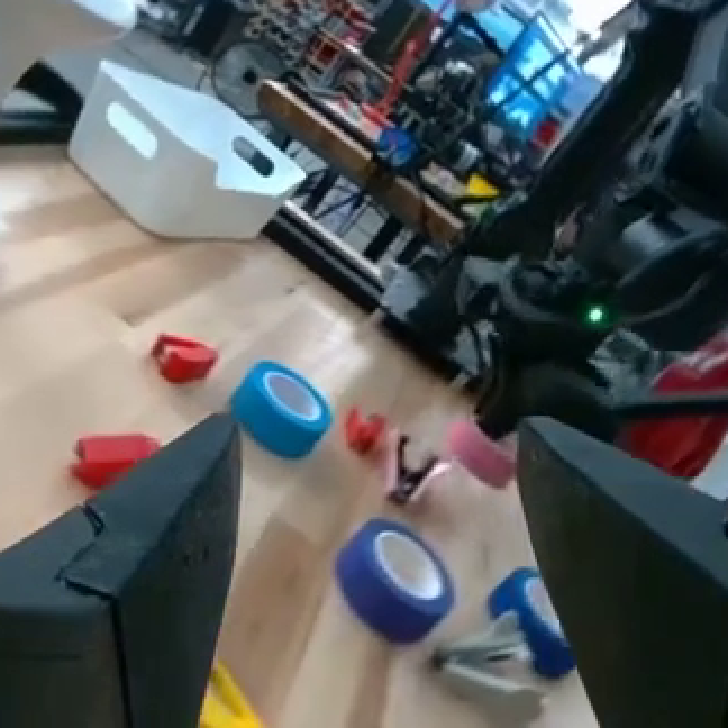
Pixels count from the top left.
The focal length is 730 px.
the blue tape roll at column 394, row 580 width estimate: 60 mm
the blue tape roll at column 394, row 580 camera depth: 375 mm
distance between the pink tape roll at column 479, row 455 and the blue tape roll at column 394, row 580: 184 mm
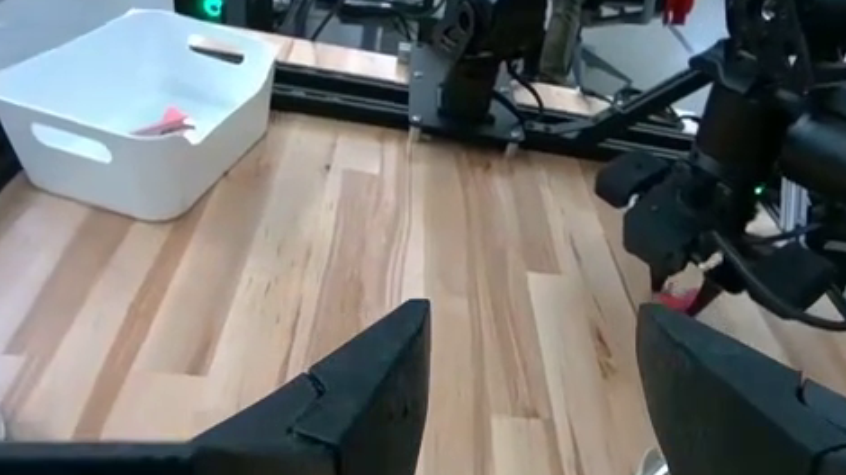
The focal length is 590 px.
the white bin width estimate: 215 mm
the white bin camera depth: 498 mm
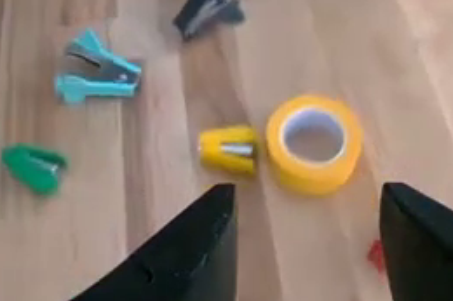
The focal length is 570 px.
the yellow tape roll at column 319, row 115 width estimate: 59 mm
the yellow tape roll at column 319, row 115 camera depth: 366 mm
